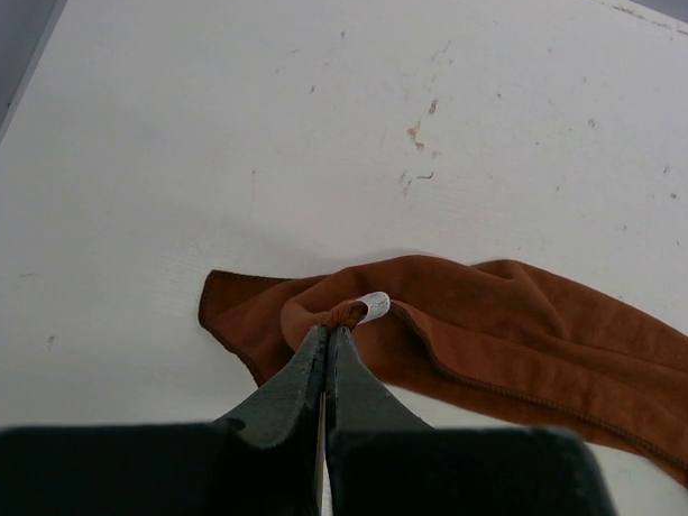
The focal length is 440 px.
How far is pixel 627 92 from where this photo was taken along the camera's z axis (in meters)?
0.429

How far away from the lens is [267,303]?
0.321 meters

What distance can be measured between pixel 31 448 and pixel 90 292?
31.9 centimetres

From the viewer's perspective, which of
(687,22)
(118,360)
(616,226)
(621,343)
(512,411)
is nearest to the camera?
(118,360)

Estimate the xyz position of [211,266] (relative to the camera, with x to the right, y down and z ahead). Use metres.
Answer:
(-0.098, 0.006, 0.328)

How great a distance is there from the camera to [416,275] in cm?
33.6

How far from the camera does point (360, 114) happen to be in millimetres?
373

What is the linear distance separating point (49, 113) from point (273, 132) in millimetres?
165

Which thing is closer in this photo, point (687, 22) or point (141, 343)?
point (141, 343)

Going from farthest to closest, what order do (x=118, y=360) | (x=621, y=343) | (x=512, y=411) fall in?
(x=621, y=343), (x=512, y=411), (x=118, y=360)

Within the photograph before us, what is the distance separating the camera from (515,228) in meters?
0.378

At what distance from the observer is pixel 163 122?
1.125 ft

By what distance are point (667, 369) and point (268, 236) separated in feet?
1.160

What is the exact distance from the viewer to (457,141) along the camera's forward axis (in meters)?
0.385

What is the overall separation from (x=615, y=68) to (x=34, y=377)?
0.571 meters

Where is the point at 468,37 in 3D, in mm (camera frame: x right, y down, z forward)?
(118, -209, 408)

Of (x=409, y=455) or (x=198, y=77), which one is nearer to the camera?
(x=409, y=455)

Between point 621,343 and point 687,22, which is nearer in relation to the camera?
point 621,343

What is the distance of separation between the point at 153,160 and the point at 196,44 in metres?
0.107

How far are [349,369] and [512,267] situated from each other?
29.0 cm

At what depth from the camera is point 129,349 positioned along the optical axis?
30.8 cm

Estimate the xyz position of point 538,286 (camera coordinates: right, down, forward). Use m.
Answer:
(0.161, 0.024, 0.356)

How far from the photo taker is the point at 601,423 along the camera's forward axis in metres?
0.343
